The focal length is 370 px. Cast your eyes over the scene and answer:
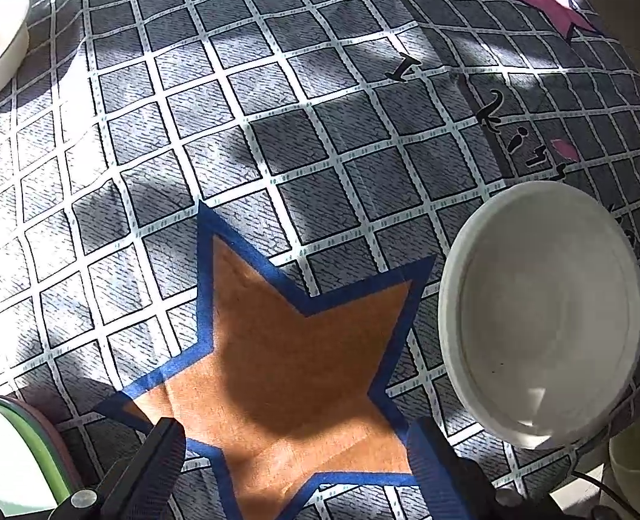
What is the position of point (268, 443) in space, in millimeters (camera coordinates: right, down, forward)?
(-24, 86, 161)

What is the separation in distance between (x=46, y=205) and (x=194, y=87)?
0.345 feet

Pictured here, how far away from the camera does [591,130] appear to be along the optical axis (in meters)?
0.220

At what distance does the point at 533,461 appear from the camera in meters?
0.167

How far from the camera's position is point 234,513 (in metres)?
0.151

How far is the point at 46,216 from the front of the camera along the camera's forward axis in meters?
0.167

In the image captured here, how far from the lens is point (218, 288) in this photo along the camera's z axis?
0.171 meters

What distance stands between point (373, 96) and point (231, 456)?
203 millimetres

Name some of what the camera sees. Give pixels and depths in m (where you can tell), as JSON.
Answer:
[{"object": "grey checked tablecloth", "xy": [244, 114], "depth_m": 0.185}, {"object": "stacked round white paper plates", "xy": [541, 320]}]

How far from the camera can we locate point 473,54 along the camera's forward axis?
216 millimetres

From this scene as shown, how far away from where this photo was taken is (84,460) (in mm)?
149

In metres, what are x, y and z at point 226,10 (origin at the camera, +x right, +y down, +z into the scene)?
(-0.056, -0.165, 0.198)

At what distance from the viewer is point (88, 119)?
179 mm

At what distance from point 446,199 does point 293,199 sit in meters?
0.080

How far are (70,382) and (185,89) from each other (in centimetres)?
17.0
